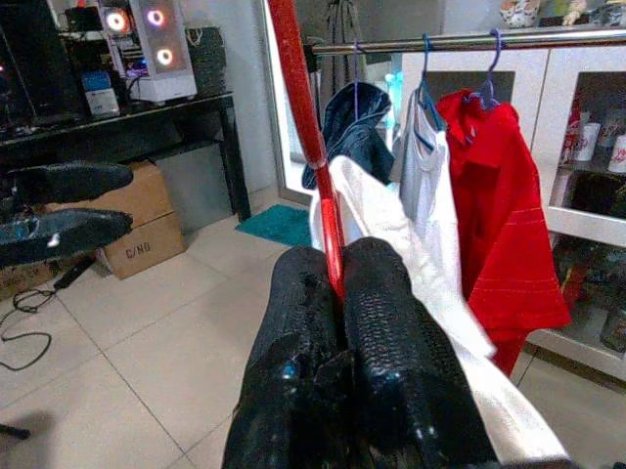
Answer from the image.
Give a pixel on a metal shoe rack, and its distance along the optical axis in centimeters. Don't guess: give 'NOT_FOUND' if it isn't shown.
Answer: NOT_FOUND
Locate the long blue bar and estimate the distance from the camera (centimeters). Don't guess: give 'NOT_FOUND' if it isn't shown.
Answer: NOT_FOUND
